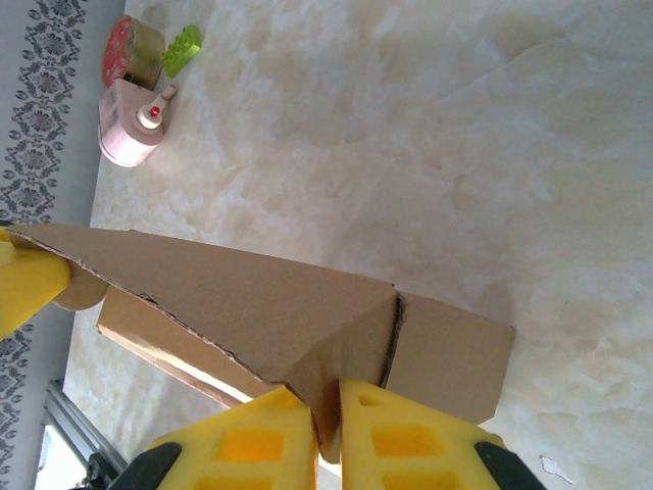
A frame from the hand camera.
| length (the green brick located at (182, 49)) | 6.8 centimetres. |
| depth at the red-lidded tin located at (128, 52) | 50.1 centimetres. |
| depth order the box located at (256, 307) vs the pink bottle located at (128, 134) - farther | The pink bottle. |
